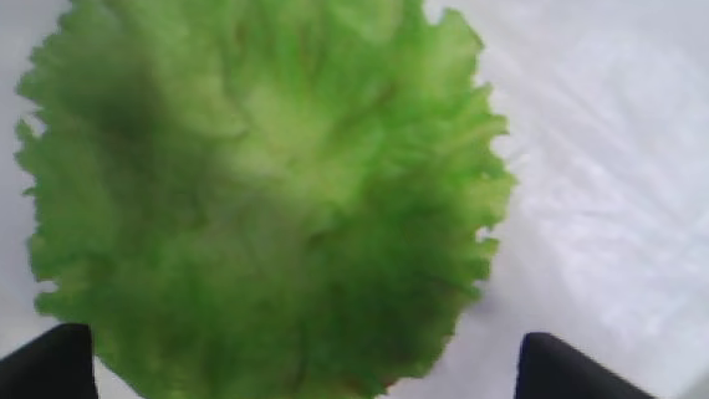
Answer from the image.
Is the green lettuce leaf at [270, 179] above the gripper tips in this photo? Yes.
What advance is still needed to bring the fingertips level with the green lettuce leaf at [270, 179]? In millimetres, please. 31
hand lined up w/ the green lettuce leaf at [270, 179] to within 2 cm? No.
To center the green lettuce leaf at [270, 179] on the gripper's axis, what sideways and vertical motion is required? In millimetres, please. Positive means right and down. (-10, -29)
